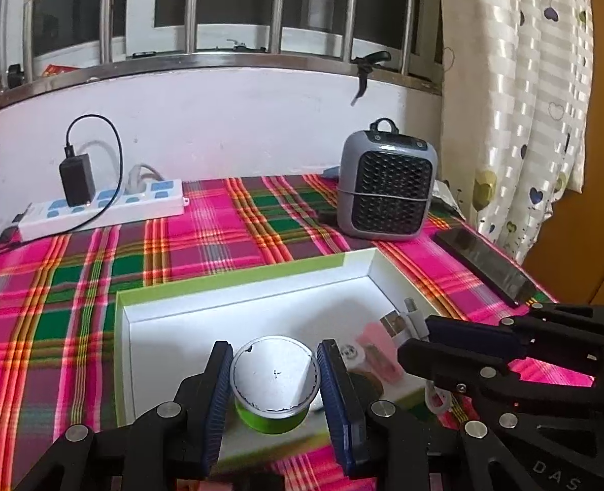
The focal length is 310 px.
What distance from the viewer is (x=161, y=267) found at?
0.301 m

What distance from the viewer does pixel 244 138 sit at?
511 mm

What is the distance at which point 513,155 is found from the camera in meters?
0.680

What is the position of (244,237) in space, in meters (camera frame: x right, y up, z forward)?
(-0.068, 0.009, 0.369)

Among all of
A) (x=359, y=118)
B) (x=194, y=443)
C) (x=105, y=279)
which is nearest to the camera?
(x=194, y=443)

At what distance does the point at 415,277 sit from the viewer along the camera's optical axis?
0.334 m

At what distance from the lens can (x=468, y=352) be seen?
0.117 meters

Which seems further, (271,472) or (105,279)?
(105,279)

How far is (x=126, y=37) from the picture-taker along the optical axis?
1.307 ft

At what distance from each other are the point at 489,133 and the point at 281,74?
1.170 feet

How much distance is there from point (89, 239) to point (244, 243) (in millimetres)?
206

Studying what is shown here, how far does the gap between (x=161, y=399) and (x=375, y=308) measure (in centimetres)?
20.0

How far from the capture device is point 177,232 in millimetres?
360

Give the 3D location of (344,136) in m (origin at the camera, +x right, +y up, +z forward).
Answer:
(0.085, 0.210, 0.575)

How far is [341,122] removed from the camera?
1.833 feet

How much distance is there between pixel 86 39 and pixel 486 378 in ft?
2.298

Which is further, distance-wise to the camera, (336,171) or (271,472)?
(336,171)

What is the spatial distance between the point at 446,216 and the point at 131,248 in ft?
1.598

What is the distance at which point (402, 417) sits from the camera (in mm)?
73

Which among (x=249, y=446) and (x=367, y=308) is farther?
(x=367, y=308)

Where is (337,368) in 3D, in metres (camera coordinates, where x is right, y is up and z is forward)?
(0.012, -0.041, 0.098)

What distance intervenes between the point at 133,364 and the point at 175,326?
50 mm

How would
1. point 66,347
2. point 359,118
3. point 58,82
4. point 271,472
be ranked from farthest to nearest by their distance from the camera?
point 359,118 → point 58,82 → point 66,347 → point 271,472
